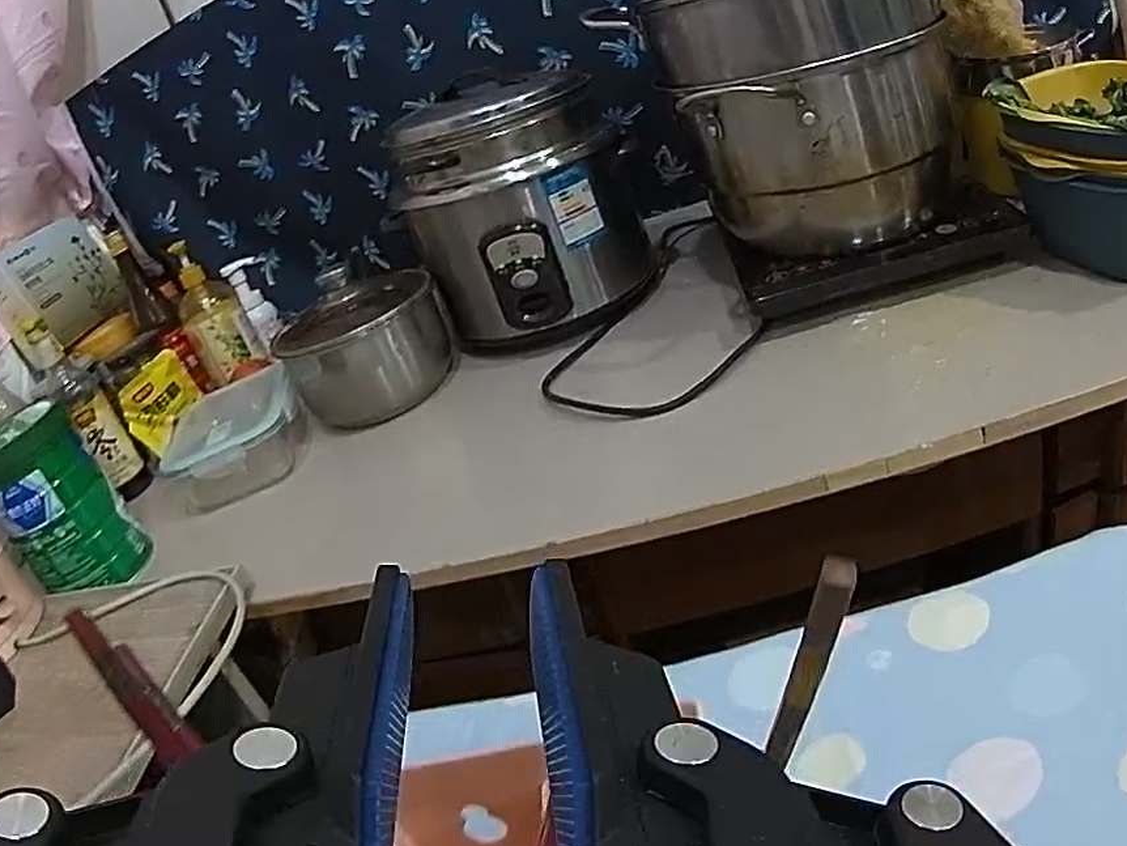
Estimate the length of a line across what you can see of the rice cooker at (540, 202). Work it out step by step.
Actual size ≈ 22.7 cm
Edge pixels: (411, 233), (626, 183)
Apparent size = √((626 − 411)² + (233 − 183)²) = 221 px
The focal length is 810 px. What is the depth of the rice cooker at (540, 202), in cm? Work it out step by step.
Distance from the camera = focal length × actual size ÷ apparent size = 810 × 22.7 ÷ 221 = 83.2 cm
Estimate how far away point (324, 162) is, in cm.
108.8
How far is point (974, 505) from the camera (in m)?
0.60
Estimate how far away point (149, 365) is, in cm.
93.8
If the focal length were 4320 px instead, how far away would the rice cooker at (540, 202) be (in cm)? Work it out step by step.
Distance from the camera = focal length × actual size ÷ apparent size = 4320 × 22.7 ÷ 221 = 443.7 cm
